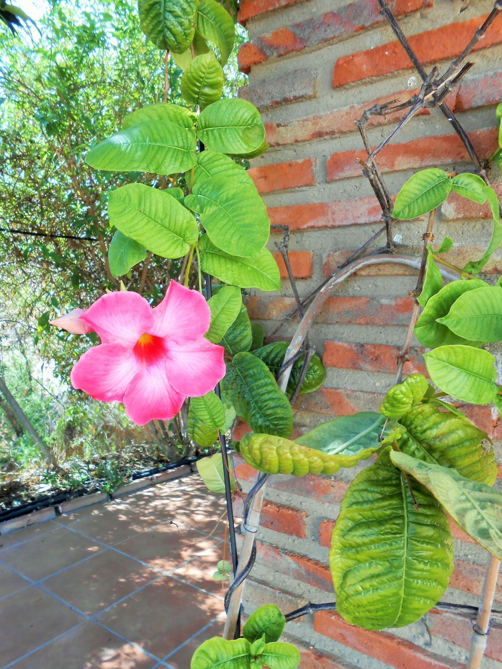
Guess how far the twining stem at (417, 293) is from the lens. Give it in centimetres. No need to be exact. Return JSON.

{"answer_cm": 63}

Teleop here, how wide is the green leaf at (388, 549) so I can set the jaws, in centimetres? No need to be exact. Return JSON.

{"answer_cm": 10}

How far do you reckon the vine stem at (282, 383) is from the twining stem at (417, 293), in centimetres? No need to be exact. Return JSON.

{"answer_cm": 18}

